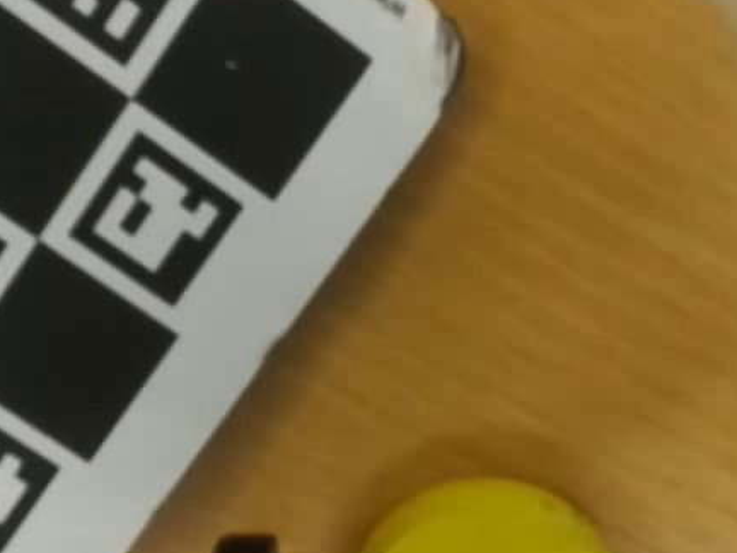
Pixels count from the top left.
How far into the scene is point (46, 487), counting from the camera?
6.1 in
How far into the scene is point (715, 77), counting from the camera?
6.1 in
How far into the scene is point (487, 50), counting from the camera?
6.1 in
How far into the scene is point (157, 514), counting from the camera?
6.6 in
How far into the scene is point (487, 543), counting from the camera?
6.3 in
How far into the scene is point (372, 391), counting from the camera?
6.5 in
